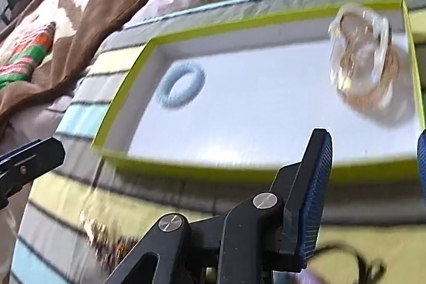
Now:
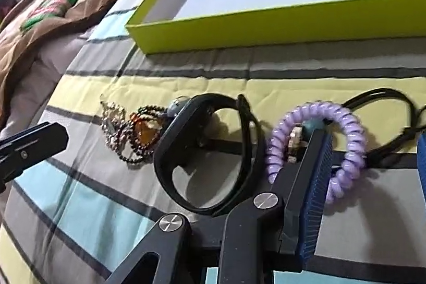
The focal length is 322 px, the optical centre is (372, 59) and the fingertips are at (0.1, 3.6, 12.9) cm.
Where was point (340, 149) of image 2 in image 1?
out of view
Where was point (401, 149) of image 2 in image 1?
out of view
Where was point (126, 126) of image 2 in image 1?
[113, 252]
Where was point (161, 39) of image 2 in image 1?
[126, 164]
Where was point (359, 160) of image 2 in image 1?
out of view
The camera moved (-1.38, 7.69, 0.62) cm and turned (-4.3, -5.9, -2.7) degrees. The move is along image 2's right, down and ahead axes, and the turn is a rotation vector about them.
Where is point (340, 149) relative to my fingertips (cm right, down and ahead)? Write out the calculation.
Same point in image 1: out of view, so can't triangulate
Depth: about 14.9 cm
Right of the camera = (x - centre x) * depth / focal length = (340 - 372) * 14.9 / 322 = -1.5 cm
Down from the camera = (y - centre y) * depth / focal length = (149 - 59) * 14.9 / 322 = 4.2 cm
Offset = (right, down, depth) - fingertips = (-1.5, 4.2, 14.9) - (0.1, 3.6, 12.9) = (-1.6, 0.6, 2.0) cm
If I closed now, would that point be between the fingertips? no
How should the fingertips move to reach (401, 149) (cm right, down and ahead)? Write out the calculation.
Same point in image 1: out of view, so can't triangulate
Depth: about 14.4 cm
Right of the camera: about 1.3 cm
Down from the camera: about 4.2 cm
Offset = (right, down, depth) - fingertips = (1.3, 4.2, 14.4) - (0.1, 3.6, 12.9) = (1.2, 0.6, 1.5) cm
If I closed now, would that point be between the fingertips? maybe
